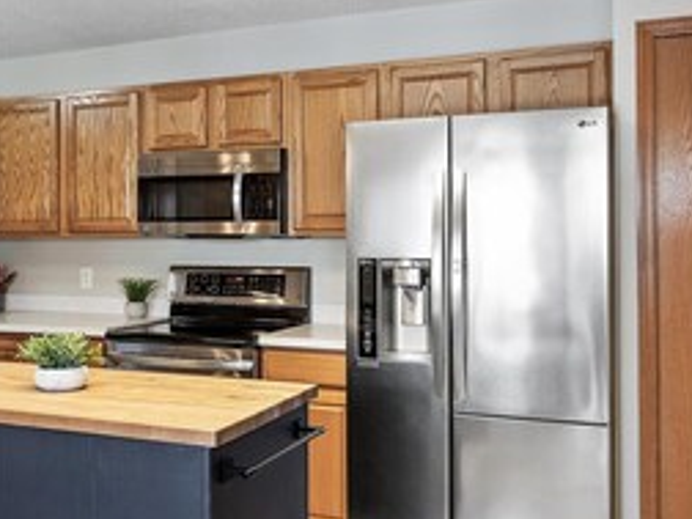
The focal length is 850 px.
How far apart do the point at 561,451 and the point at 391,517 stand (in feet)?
2.31

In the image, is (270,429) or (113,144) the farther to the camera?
(113,144)

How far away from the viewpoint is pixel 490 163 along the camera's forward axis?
3.19 m

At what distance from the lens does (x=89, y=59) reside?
4.85 metres

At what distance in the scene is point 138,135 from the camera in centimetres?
443

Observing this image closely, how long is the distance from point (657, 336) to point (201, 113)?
242 cm

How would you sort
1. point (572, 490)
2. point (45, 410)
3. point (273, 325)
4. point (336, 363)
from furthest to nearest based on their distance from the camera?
point (273, 325) > point (336, 363) > point (572, 490) > point (45, 410)

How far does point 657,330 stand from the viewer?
3135mm

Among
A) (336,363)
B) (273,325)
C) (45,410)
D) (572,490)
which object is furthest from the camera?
(273,325)

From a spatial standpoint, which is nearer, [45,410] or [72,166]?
[45,410]

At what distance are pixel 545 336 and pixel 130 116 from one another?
98.8 inches

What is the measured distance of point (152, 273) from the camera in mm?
4757

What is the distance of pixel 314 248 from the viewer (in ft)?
14.5

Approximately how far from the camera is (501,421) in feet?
10.5

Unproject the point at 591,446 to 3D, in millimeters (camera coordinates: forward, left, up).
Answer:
(3100, -850, -658)

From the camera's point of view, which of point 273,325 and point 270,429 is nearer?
point 270,429

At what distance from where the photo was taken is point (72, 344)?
2.23m

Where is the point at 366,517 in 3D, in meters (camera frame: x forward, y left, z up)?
(3.38, -0.07, -1.02)

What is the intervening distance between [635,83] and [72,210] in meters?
2.95

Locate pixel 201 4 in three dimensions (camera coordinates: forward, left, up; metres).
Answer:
(3.96, 0.70, 1.21)

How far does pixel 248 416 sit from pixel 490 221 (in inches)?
59.2

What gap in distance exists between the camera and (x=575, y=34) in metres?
3.97

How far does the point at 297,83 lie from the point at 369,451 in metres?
1.82
